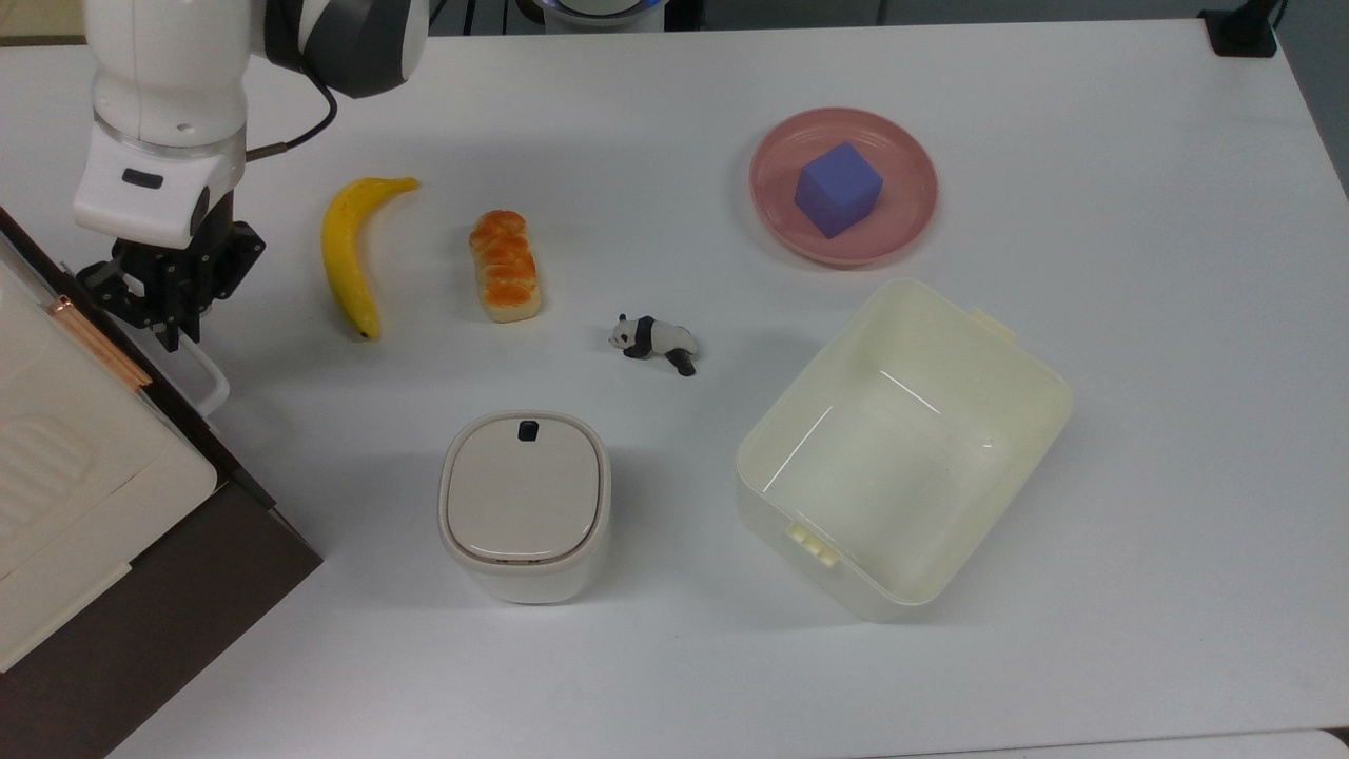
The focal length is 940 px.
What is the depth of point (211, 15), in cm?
51.5
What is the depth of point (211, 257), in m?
0.688
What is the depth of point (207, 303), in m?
0.731
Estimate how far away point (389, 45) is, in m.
0.604
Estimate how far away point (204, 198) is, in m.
0.583
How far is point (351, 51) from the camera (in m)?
0.596
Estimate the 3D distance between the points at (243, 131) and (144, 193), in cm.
7.5
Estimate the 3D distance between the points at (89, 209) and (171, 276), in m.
0.127
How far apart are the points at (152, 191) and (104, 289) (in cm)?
12.7
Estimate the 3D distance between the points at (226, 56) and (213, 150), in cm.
6.7
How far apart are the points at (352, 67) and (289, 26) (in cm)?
4.3
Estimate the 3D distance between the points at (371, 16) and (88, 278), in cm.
27.5
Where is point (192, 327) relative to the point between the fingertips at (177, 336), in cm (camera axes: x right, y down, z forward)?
1.8, -0.7, -1.2
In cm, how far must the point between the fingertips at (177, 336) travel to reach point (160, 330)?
3.1
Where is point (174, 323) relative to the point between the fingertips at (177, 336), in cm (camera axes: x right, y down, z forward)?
1.4, -0.9, -3.2
